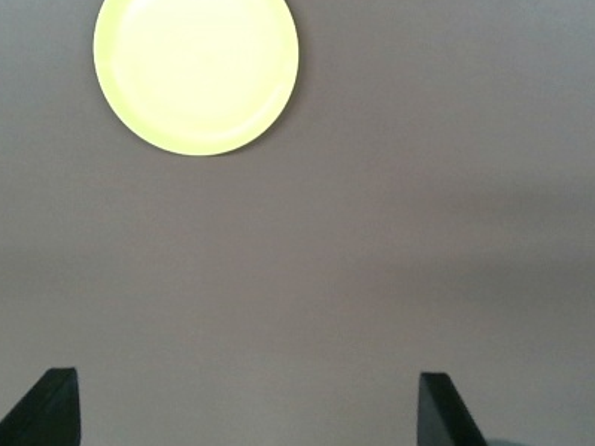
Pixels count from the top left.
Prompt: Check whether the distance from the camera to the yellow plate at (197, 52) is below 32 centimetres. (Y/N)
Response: N

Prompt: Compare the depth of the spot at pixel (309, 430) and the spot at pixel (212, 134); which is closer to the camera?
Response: the spot at pixel (212, 134)

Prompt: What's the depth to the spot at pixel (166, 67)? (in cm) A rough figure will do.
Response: ~52 centimetres

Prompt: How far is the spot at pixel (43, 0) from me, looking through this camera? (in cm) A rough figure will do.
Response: ~51 centimetres

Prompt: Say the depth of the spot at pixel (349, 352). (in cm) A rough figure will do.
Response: ~61 centimetres

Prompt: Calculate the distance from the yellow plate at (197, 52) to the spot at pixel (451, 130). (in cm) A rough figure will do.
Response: ~25 centimetres

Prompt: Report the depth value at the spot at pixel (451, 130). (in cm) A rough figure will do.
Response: ~54 centimetres

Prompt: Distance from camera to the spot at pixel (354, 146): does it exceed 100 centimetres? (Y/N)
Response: N

